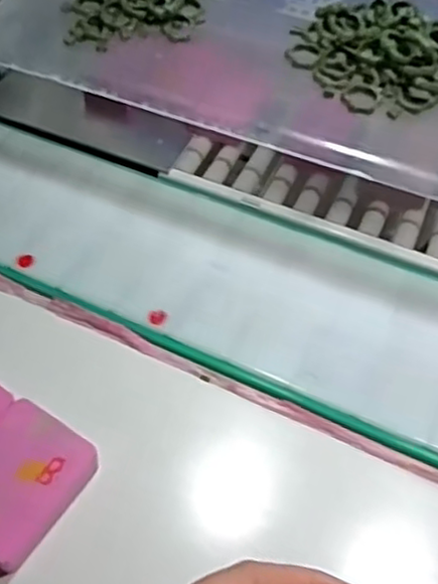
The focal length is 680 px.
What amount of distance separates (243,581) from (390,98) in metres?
0.269

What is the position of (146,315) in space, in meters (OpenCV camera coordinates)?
(-0.044, 0.014, 0.407)

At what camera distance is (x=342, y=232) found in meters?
0.465

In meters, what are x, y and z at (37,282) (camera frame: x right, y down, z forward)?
(-0.115, -0.006, 0.420)

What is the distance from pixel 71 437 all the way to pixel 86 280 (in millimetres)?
112

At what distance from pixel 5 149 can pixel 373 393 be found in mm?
313

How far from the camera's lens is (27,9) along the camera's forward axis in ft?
1.439

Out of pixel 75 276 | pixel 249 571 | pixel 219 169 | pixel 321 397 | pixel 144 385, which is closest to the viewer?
pixel 249 571

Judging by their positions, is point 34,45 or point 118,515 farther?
point 118,515

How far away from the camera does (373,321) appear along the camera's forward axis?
40.9 cm

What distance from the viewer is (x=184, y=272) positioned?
423 mm

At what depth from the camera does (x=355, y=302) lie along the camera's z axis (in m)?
0.417

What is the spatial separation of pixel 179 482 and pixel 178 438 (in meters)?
0.054

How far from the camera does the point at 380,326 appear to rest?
40.7cm

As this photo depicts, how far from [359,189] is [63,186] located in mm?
211

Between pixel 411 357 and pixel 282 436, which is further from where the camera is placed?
pixel 282 436

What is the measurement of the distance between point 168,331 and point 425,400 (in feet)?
0.484

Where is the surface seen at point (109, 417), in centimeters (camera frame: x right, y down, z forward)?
(-12.7, 14.4, 77.9)

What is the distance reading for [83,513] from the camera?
775 millimetres

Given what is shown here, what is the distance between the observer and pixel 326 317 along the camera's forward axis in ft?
1.346

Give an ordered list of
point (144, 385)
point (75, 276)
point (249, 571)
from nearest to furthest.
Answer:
point (249, 571) → point (75, 276) → point (144, 385)

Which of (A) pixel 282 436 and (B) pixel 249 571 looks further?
(A) pixel 282 436

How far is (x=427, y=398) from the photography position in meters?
0.383
